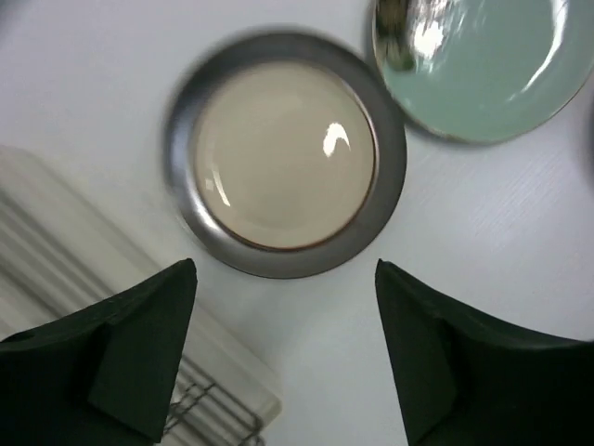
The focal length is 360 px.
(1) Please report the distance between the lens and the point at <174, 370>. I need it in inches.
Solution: 5
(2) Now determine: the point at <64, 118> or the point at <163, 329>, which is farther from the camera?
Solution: point at <64, 118>
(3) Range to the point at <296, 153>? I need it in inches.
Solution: 14
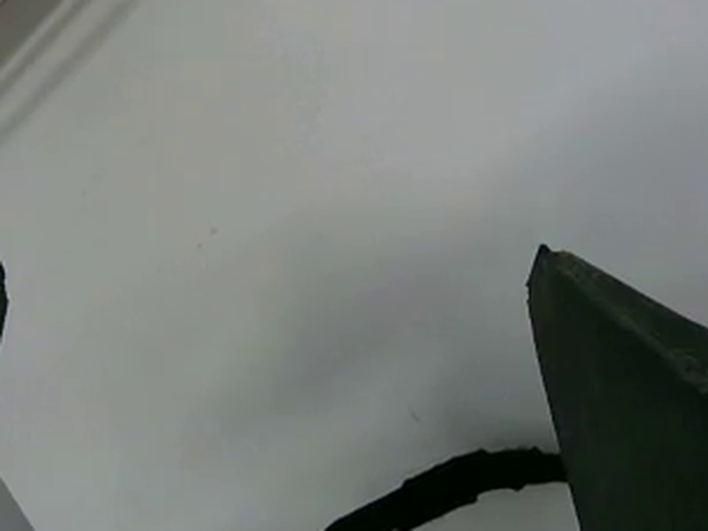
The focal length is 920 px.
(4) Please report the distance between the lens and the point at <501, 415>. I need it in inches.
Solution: 11
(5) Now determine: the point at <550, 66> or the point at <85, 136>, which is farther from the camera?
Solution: point at <85, 136>
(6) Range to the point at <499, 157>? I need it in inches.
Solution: 10
